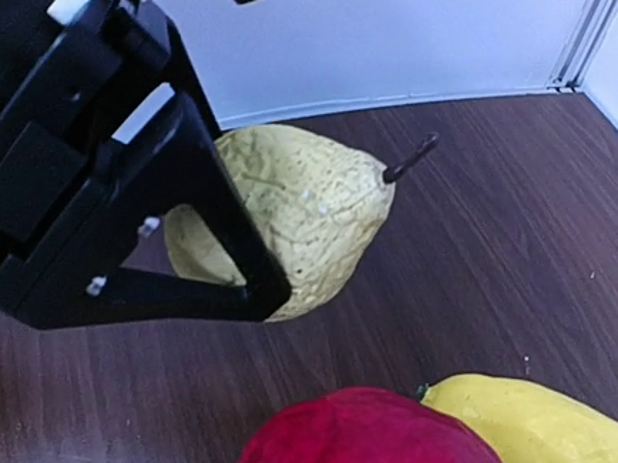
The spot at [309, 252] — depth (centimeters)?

14.7 cm

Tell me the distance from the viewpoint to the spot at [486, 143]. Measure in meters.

0.443 m

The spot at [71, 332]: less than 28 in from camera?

yes

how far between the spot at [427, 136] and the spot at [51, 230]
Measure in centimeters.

39.5 cm

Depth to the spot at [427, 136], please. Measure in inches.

17.4 in

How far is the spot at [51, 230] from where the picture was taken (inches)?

3.7 in

